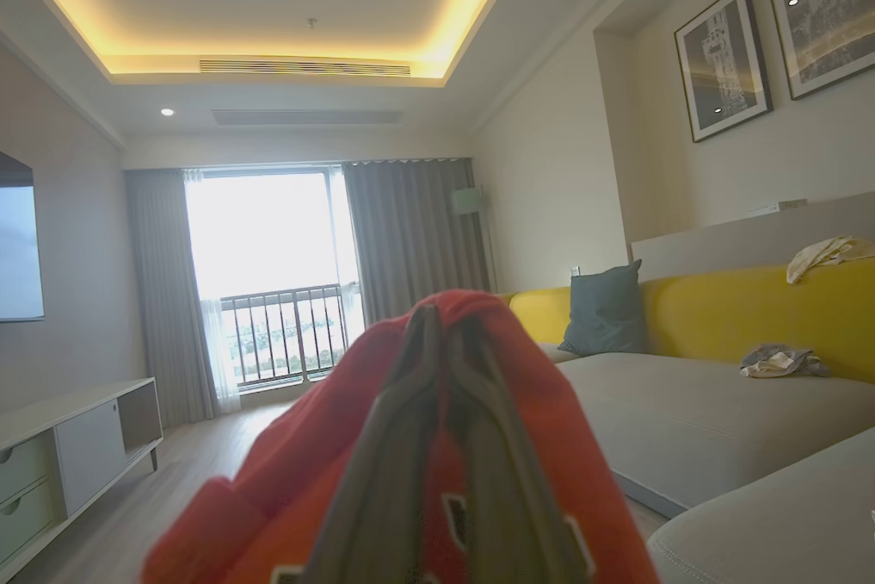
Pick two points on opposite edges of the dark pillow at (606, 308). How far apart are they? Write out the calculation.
True size: about 34.3 cm
Endpoints: (570, 311), (642, 306)
Apparent size = sqrt((642 - 570)^2 + (311 - 306)^2) = 72 px
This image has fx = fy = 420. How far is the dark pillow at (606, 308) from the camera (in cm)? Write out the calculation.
Depth = focal length * true size / apparent size = 420 * 34.3 / 72 = 200.1 cm
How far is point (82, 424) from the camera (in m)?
1.456
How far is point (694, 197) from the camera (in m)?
2.197
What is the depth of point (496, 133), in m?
3.612
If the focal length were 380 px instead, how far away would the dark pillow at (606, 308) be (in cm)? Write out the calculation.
Depth = focal length * true size / apparent size = 380 * 34.3 / 72 = 181.0 cm
